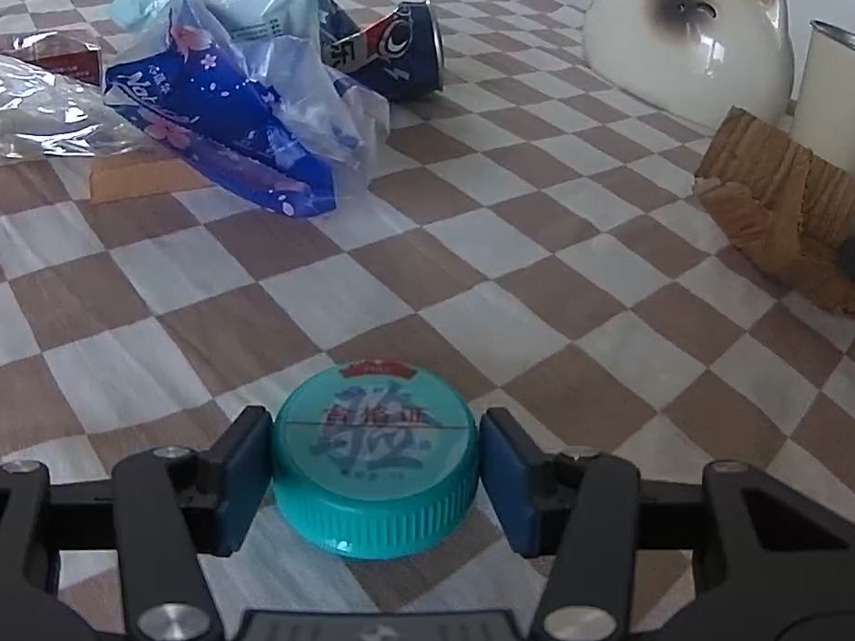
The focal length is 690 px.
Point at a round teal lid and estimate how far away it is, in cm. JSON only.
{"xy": [376, 463], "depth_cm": 13.0}
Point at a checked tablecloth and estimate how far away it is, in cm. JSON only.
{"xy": [471, 256], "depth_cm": 26.3}
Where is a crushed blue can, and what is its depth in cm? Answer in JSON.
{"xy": [393, 49], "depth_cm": 35.2}
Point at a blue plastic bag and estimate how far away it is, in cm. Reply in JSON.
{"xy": [241, 90], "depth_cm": 24.9}
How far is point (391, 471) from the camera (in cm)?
12.7
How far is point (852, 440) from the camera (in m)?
0.202
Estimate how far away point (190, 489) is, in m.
0.102
